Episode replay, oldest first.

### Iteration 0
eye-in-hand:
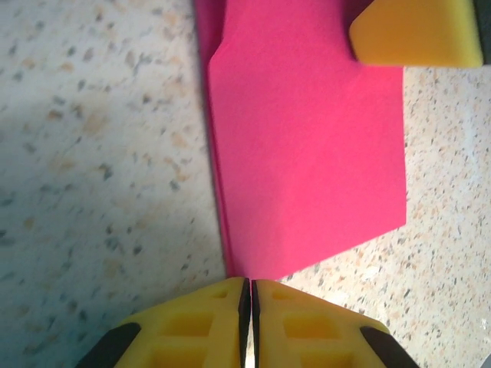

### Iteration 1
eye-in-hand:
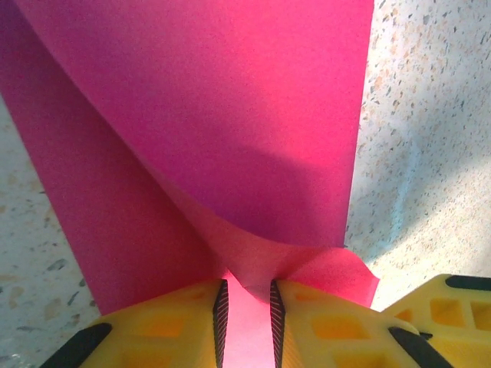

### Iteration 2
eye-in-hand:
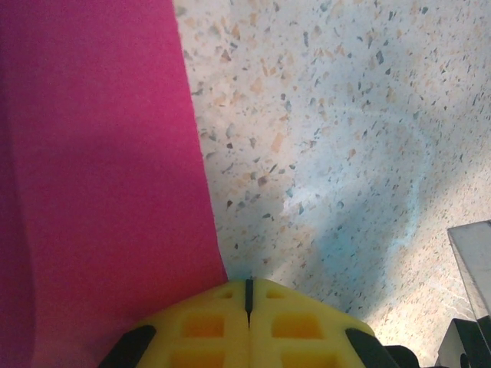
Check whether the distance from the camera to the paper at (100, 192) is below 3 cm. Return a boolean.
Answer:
false
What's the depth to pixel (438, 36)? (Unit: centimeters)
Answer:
11.6 cm
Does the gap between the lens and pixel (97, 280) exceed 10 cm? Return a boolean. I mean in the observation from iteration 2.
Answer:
false
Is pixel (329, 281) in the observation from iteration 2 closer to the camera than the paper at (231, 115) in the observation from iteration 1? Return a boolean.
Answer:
false
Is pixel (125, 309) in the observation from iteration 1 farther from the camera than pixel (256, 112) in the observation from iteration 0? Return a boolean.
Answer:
false
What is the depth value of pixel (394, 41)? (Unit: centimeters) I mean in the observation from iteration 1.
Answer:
10.5 cm
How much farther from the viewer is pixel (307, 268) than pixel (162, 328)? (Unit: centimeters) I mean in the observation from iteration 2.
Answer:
5.0 cm
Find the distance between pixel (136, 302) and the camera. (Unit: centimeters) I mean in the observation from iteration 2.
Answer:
7.1 cm
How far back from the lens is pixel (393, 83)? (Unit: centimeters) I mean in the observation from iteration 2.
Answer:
10.7 cm
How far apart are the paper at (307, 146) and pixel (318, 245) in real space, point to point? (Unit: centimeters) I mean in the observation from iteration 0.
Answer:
3.7 cm
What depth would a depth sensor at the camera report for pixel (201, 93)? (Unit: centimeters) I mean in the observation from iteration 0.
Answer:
8.2 cm
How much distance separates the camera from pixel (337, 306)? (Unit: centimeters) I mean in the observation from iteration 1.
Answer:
7.0 cm
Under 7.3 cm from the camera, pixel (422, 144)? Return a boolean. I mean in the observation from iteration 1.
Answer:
false
